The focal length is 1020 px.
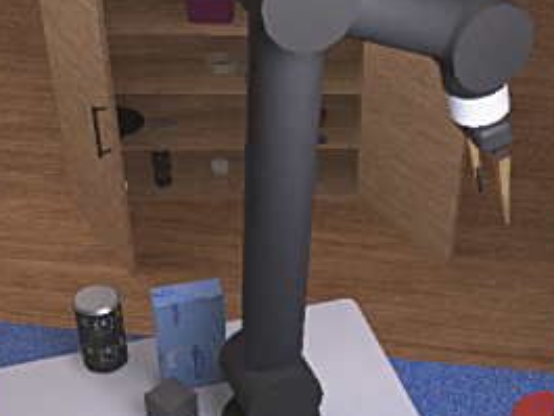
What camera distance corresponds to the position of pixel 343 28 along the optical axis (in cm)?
104.1

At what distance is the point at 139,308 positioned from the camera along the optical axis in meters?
2.740

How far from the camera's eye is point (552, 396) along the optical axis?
4.734 feet

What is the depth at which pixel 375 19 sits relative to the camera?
1.075m

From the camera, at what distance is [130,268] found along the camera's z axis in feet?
9.297

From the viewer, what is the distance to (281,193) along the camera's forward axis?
1147mm

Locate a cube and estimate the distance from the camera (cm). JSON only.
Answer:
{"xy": [172, 406], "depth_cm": 139.1}

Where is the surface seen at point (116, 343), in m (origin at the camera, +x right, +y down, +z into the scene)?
(-0.233, 0.198, 1.494)

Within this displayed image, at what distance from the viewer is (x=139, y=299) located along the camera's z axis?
2.768m

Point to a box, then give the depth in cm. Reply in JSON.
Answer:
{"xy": [191, 331], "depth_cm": 142.9}

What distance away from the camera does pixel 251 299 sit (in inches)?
48.97
